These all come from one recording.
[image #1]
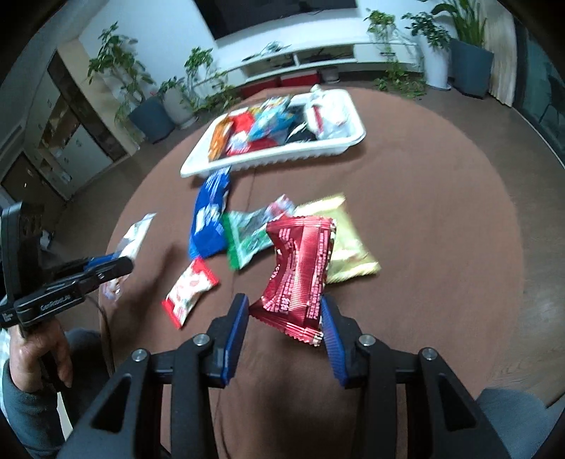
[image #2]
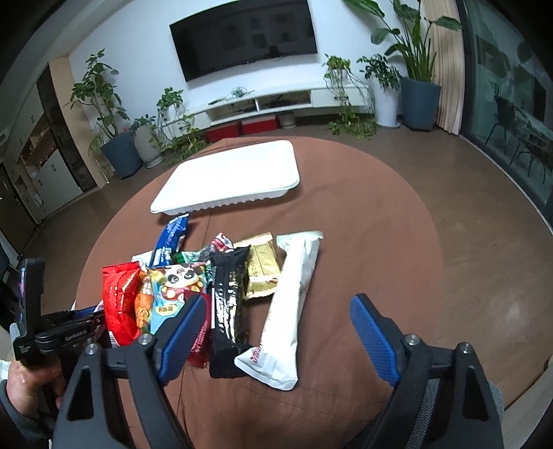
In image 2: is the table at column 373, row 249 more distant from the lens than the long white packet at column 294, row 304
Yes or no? Yes
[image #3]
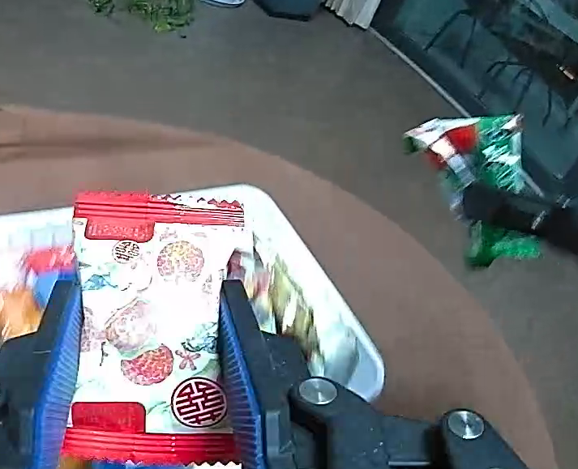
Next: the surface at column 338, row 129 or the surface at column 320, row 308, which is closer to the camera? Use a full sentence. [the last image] Comparing the surface at column 338, row 129 and the surface at column 320, row 308, the smaller distance from the camera belongs to the surface at column 320, row 308.
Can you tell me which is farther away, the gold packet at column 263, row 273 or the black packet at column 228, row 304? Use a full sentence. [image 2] Of the gold packet at column 263, row 273 and the black packet at column 228, row 304, the more remote from the camera is the gold packet.
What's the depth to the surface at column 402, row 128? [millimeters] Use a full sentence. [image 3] The surface at column 402, row 128 appears at a camera distance of 2003 millimeters.
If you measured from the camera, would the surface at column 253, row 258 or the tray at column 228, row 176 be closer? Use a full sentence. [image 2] Looking at the surface at column 253, row 258 and the tray at column 228, row 176, what sits nearer the lens is the surface at column 253, row 258.
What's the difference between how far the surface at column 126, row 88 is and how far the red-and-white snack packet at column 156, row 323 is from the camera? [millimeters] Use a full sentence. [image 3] The offset in depth of the surface at column 126, row 88 relative to the red-and-white snack packet at column 156, row 323 is 1248 millimeters.
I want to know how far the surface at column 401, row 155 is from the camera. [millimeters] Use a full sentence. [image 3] From the lens, the surface at column 401, row 155 is about 1830 millimeters away.
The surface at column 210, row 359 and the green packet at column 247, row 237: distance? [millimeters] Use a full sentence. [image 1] Measured in 3D, the distance from the surface at column 210, row 359 to the green packet at column 247, row 237 is 156 millimeters.
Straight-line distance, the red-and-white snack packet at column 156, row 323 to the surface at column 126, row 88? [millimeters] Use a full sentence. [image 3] The estimated distance from the surface at column 126, row 88 to the red-and-white snack packet at column 156, row 323 is 1396 millimeters.
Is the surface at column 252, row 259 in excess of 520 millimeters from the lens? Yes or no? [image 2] No
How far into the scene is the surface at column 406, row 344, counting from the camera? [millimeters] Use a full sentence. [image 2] The estimated depth of the surface at column 406, row 344 from the camera is 64 millimeters.
